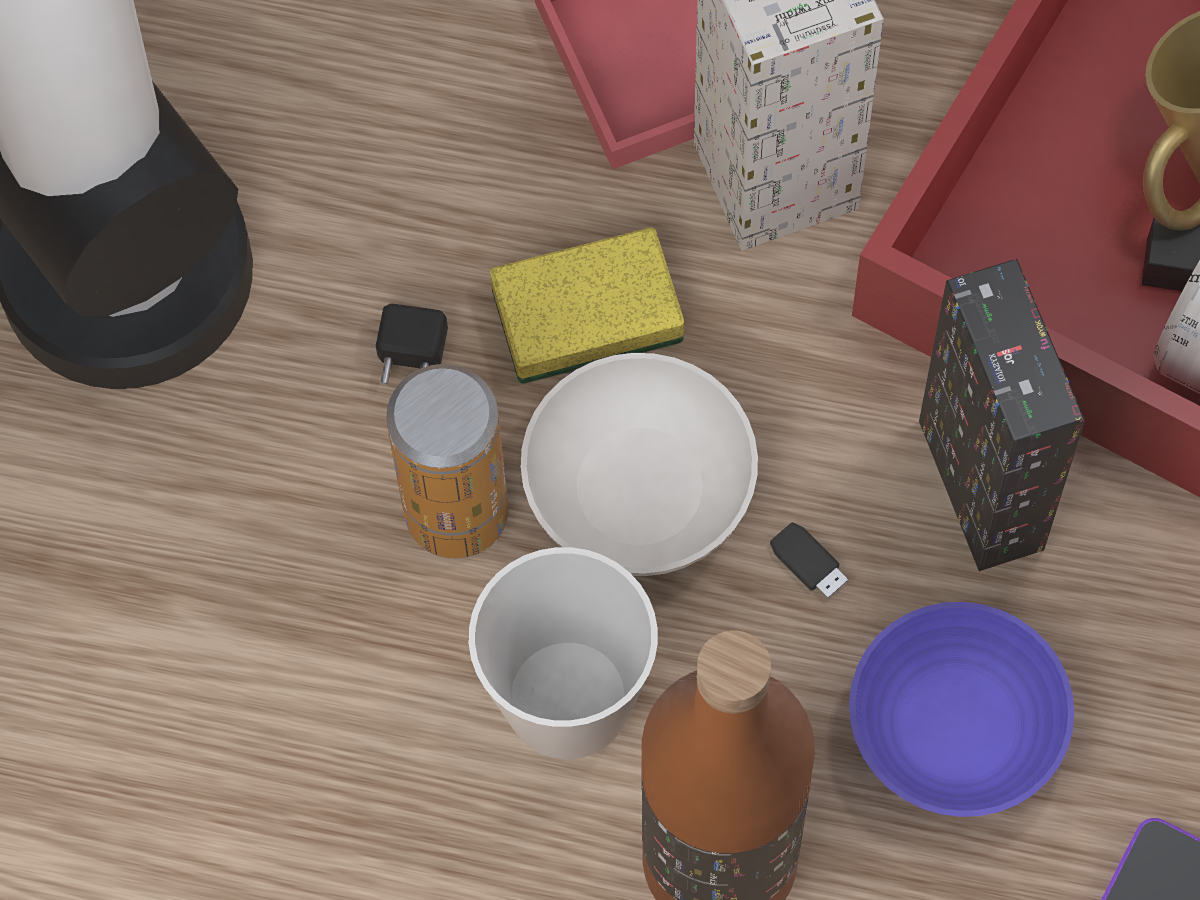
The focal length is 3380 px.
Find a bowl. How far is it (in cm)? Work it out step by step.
Location: (640, 462)
Opposite edges: (532, 417), (748, 504)
Span in the image = sqrt((748 - 532)**2 + (504 - 417)**2) = 233 px
Physical span ~ 11.7 cm
Distance from the camera = focal length * physical span / span in the image = 3380 * 11.7 / 233 = 169.7 cm
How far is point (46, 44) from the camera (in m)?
1.469
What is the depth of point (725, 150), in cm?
171.9
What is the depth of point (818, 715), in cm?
167.9
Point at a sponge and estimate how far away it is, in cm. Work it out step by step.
Location: (587, 304)
Opposite edges: (503, 327), (671, 283)
Span in the image = sqrt((671 - 503)**2 + (327 - 283)**2) = 174 px
Physical span ~ 9.0 cm
Distance from the camera = focal length * physical span / span in the image = 3380 * 9.0 / 174 = 174.8 cm
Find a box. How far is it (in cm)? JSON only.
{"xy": [784, 109], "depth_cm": 163.9}
